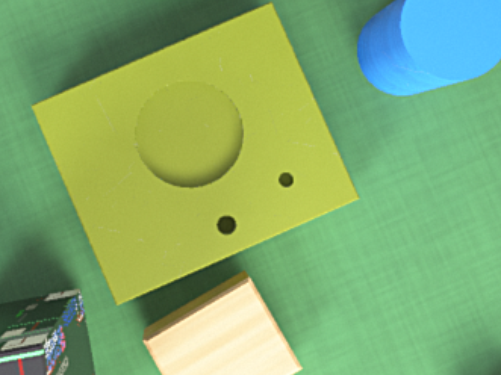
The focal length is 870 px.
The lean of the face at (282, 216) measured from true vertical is 90°.
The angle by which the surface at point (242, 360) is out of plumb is 90°.
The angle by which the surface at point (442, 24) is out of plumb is 90°.
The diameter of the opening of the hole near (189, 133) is 4 cm.
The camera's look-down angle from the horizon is 85°.
